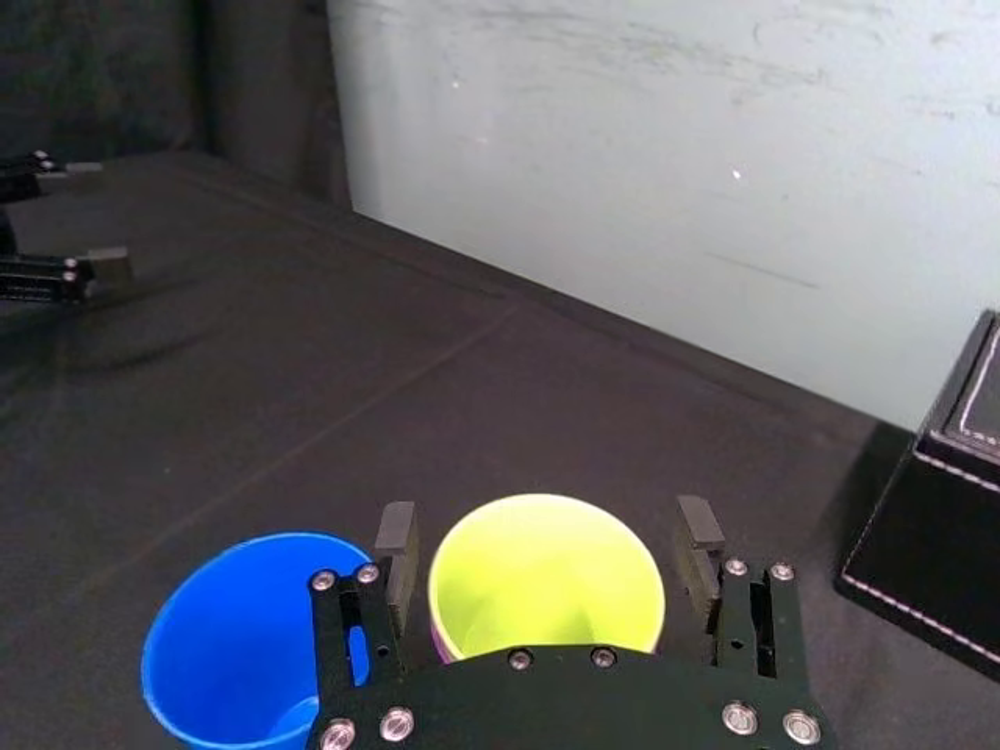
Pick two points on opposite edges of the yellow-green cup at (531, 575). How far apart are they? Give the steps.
Actual size ≈ 6.6 cm
Edge pixels: (429, 581), (658, 569)
Size in the image = √((658 − 429)² + (581 − 569)²) = 229 px
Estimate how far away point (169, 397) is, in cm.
37.4
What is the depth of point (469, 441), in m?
0.351
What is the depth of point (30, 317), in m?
0.444
